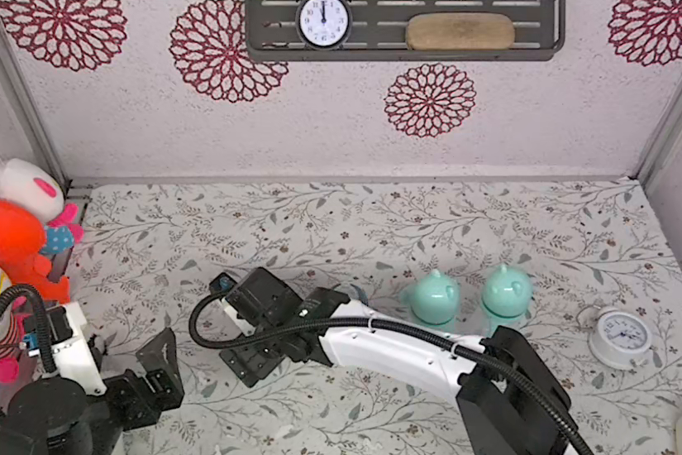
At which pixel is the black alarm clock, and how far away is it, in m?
(324, 16), 0.912 m
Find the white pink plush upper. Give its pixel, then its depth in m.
(27, 184), 0.955 m
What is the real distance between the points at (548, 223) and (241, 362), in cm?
66.4
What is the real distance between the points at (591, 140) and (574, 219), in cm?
17.1
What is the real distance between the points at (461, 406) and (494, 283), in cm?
35.0
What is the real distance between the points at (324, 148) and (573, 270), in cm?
52.2
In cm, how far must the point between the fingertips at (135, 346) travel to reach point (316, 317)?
20.2
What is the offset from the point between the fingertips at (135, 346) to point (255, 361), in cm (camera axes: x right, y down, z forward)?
11.3, 4.8, 16.2
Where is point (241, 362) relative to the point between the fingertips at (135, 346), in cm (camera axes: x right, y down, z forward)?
9.3, 5.3, 17.3
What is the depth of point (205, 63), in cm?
107.5
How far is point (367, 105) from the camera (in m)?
1.152
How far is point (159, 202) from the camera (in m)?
1.216
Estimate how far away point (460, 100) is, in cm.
115.2
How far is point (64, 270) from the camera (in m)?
1.108
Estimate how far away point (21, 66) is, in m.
1.070
